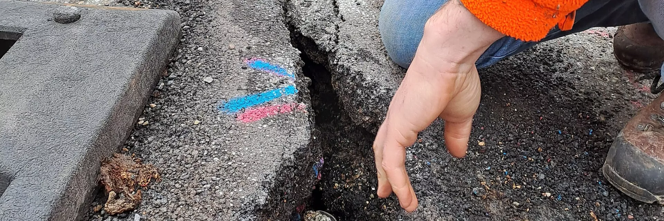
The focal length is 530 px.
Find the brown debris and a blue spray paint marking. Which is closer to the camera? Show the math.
Brown debris: at (125, 182), depth ~ 54.6 cm
Blue spray paint marking: at (255, 99), depth ~ 63.4 cm
Comparison: 54.6 < 63.4
Answer: brown debris
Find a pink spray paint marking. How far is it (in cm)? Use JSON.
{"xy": [268, 111], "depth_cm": 62.1}
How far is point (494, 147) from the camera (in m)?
0.659
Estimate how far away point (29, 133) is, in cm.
54.8
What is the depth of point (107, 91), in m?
0.585
